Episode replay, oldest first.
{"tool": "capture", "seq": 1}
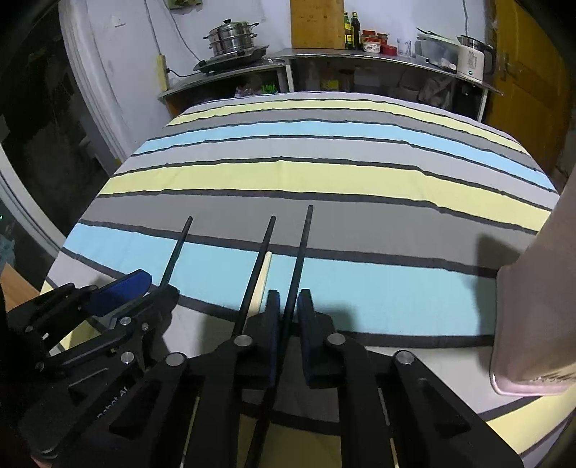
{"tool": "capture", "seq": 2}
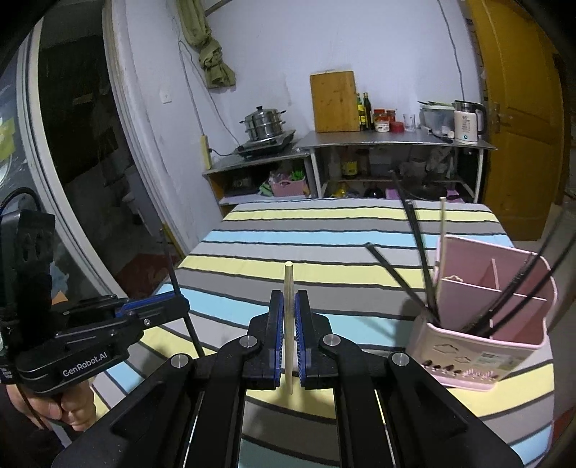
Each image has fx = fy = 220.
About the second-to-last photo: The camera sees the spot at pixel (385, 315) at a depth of 11.1cm.
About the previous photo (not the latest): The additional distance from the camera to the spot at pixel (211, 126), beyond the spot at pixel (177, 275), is 16.0cm.
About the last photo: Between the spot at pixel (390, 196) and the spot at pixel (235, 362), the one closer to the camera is the spot at pixel (235, 362).
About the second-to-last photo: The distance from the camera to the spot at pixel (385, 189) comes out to 16.8cm.
